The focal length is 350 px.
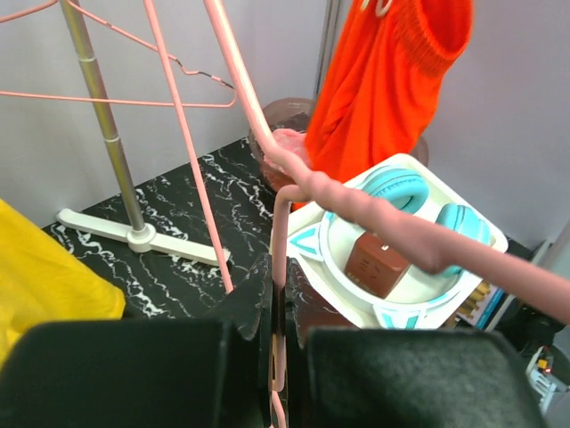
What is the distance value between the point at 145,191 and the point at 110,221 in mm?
126

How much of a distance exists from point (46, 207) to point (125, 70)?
0.320m

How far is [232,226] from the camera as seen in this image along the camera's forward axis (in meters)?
0.764

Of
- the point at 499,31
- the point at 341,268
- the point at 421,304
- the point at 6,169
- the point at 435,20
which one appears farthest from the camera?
the point at 499,31

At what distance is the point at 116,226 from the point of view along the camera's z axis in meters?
0.711

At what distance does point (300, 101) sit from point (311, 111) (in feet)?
0.131

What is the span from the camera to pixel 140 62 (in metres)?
0.662

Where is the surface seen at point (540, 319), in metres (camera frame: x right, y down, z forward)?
(0.389, 0.157, 0.526)

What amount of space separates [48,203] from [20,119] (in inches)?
7.37

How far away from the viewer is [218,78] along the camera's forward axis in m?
0.811

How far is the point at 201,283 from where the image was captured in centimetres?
66.2

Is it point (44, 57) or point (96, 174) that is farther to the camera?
point (96, 174)

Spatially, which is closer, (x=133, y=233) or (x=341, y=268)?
(x=341, y=268)

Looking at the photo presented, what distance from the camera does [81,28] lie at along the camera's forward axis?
0.409m

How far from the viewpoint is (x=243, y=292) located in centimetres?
9.7

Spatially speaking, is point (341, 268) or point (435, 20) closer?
point (341, 268)

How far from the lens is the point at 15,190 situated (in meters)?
0.638

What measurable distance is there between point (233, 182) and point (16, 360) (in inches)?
32.97

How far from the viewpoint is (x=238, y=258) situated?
0.709 m

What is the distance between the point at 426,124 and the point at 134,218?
0.544 meters

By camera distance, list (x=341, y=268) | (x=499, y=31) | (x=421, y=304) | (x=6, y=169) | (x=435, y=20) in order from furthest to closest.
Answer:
(x=499, y=31) → (x=6, y=169) → (x=435, y=20) → (x=341, y=268) → (x=421, y=304)

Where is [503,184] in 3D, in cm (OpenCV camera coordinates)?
(51.7, -7.9, 81.7)

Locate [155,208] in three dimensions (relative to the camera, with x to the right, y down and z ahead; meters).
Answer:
(-0.296, -0.021, 0.782)
